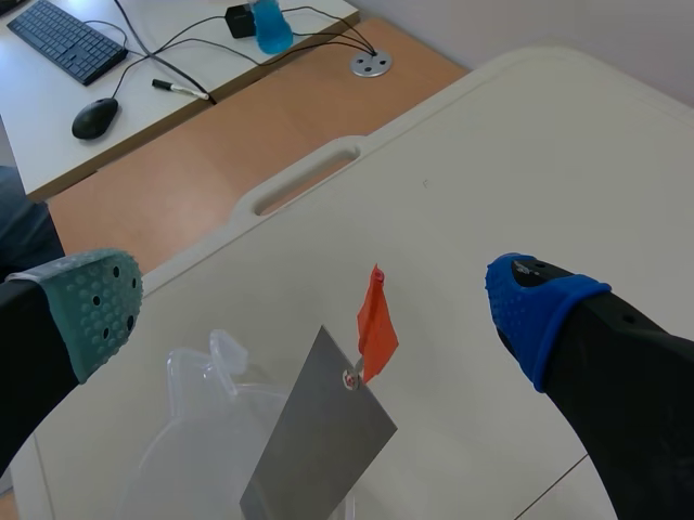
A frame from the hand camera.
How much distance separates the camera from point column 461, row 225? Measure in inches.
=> 12.0 in
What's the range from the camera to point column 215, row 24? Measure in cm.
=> 89.1 cm
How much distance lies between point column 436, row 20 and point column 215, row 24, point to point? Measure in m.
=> 0.483 m
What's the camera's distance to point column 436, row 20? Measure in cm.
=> 69.8 cm
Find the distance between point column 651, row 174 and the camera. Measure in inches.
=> 11.8 in
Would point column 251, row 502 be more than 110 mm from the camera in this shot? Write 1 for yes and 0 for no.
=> 1
